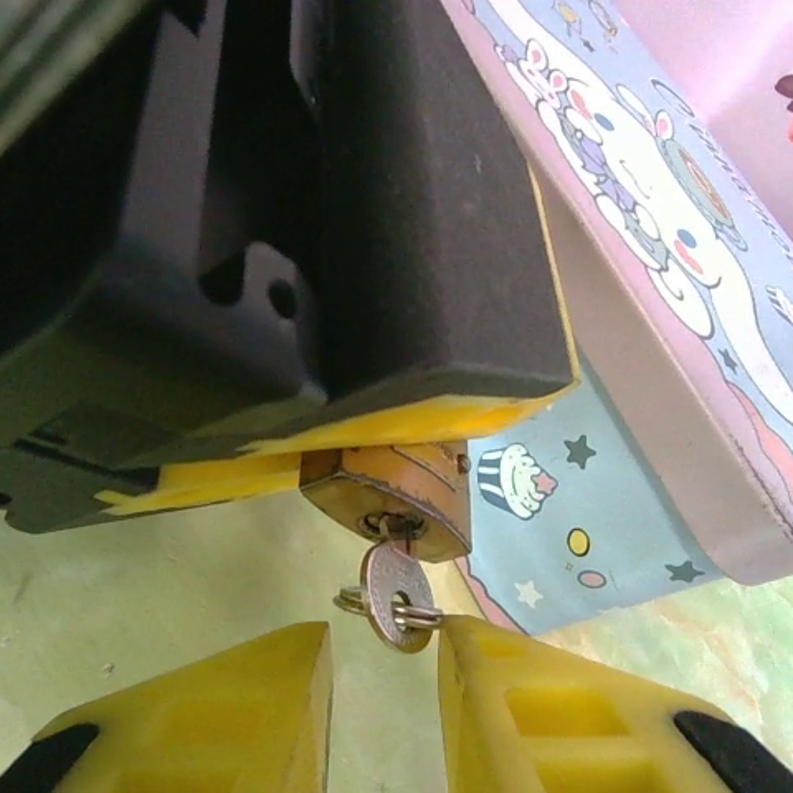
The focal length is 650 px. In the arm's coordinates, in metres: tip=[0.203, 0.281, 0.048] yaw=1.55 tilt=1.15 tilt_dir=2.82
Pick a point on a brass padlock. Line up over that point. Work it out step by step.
Brass padlock: at (403, 494)
Going straight down, the gripper lands at: (385, 649)
Error right in the picture ≈ -0.008 m, after correcting for the viewing angle (in raw pixels, the point is right of the landing spot)
Error up in the picture ≈ 0.015 m
Picture right, in the arm's axes = (cos(yaw), sin(yaw)) = (cos(1.55), sin(1.55)) = (0.021, 1.000)
Picture up, in the arm's axes = (-sin(yaw), cos(yaw)) = (-1.000, 0.021)
Move = error right × picture right + error up × picture up = -0.008 × (0.021, 1.000) + 0.015 × (-1.000, 0.021) = (-0.015, -0.008) m
New position = tip + move = (0.203, 0.281) + (-0.015, -0.008) = (0.188, 0.273) m
Length of the move = √((-0.015)² + (-0.008)²) = 0.017 m
Lined up to begin with (within 0.02 m)? 0.017 < 0.02, so yes
